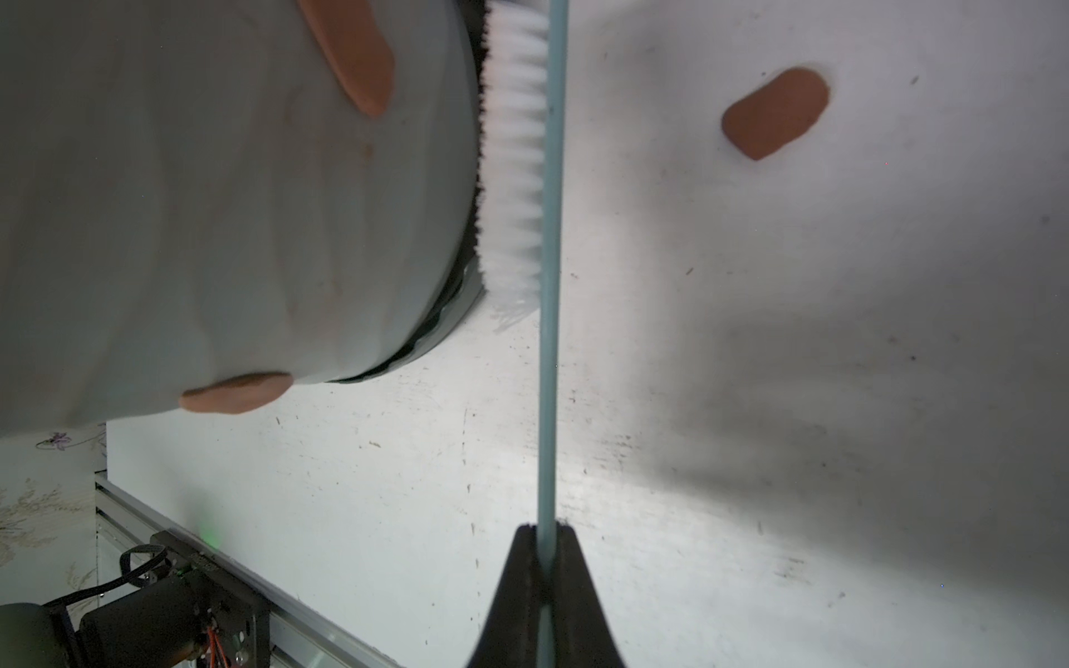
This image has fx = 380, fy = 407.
Any idea how wide the loose flake is? Measure in cm. Round it.
2 centimetres

